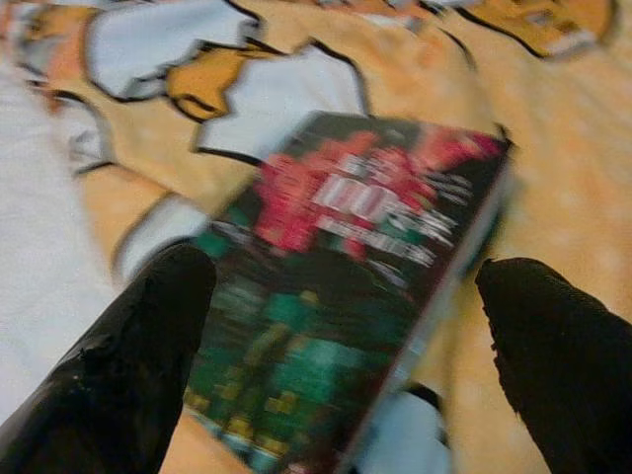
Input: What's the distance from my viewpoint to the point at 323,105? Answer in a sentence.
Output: The point at 323,105 has a depth from the camera of 27.1 centimetres.
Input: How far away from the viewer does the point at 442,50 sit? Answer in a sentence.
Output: Looking through the camera, the point at 442,50 is about 25.6 centimetres away.
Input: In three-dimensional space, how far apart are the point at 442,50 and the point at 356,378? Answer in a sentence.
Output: From the point at 442,50 to the point at 356,378 it is 21.2 centimetres.
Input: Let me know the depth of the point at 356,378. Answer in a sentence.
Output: The range from the camera to the point at 356,378 is 15.7 centimetres.
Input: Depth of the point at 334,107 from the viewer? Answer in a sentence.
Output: The camera is separated from the point at 334,107 by 26.8 centimetres.
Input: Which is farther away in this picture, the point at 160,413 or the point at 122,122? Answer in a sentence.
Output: Of the point at 160,413 and the point at 122,122, the camera is farther from the point at 122,122.
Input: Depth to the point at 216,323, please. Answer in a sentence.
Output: The distance from the camera to the point at 216,323 is 18.5 centimetres.
